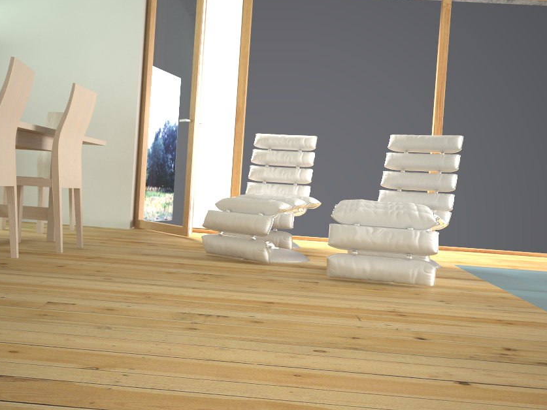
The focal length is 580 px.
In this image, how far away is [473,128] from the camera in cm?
546

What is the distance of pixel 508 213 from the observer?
5.46m

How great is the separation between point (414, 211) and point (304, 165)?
207cm

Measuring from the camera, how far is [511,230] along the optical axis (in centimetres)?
546

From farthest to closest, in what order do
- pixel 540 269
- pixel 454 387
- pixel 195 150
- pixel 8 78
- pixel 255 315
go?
pixel 195 150 > pixel 540 269 > pixel 8 78 > pixel 255 315 > pixel 454 387

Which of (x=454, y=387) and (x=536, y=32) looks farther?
(x=536, y=32)

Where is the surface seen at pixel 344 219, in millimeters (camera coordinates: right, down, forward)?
(388, 77, 3151)

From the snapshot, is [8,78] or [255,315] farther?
[8,78]

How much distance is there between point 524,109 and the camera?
543 cm

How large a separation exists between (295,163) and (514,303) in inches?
106

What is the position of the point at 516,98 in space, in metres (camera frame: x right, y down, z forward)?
(2.29, -1.00, 5.43)

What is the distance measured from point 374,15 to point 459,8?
0.80 metres

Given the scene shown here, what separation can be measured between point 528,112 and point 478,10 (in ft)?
3.53

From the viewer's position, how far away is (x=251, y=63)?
558cm

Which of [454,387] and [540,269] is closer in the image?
[454,387]

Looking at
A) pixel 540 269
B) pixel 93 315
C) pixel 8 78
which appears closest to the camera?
pixel 93 315

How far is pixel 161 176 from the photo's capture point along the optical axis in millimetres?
5329

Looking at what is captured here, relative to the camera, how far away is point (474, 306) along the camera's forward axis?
2574 millimetres

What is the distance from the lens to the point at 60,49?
5542mm

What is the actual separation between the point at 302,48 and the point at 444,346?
4.20m

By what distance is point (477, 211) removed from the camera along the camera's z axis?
216 inches

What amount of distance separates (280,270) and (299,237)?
2.25 meters

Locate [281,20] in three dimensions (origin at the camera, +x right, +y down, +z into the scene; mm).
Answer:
(75, -1770, 5552)
